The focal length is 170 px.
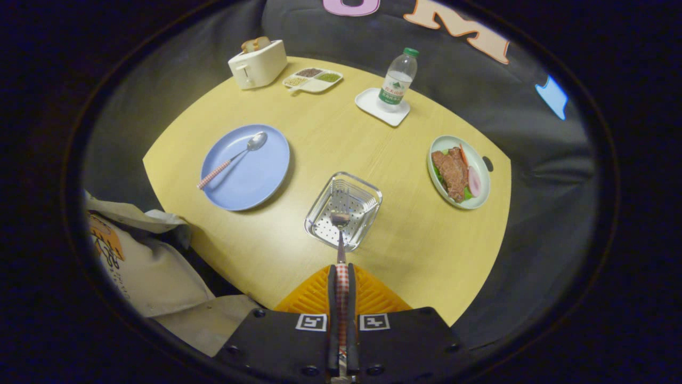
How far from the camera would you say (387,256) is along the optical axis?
1.000 ft

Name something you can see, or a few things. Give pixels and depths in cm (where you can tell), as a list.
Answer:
- blue plate [261, 182]: 31.6 cm
- wire cutlery holder [367, 194]
- spoon [234, 158]: 30.7 cm
- fork [341, 234]

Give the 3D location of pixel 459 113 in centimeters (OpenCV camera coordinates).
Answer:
(42.0, -35.8, 46.4)

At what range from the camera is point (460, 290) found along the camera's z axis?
0.950 ft

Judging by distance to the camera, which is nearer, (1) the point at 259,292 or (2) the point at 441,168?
(1) the point at 259,292

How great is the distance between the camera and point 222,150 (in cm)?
31.6

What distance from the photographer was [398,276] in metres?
0.295

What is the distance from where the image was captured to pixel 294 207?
12.47 inches

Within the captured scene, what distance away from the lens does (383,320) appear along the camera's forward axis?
61 millimetres

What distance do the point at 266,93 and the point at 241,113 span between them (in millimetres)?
110

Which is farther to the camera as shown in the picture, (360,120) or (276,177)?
(360,120)

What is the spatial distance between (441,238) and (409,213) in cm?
9.9

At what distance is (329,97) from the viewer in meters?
0.397

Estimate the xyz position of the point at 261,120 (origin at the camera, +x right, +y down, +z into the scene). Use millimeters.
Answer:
(-210, -228, 364)

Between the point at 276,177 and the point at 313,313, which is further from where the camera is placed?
the point at 276,177

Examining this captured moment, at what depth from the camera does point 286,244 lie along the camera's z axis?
0.298 m

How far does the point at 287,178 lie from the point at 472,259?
471mm

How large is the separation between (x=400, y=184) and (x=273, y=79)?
0.527 m
